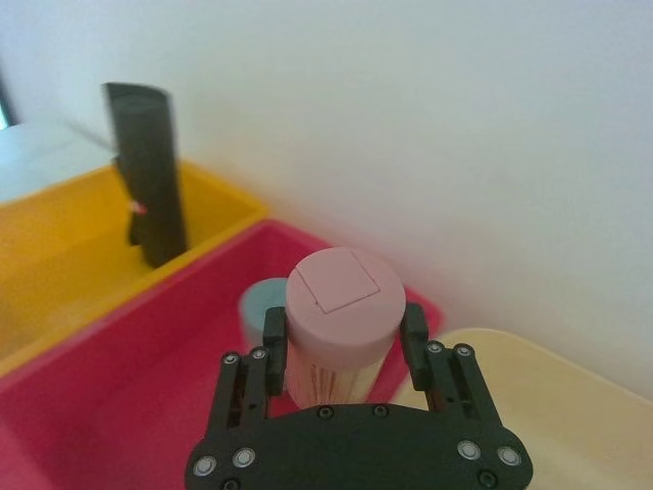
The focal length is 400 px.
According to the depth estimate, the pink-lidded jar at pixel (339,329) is 15.7 cm from the camera.
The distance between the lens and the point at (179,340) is 31.5 cm.
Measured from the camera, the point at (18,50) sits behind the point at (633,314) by 34.5 cm.
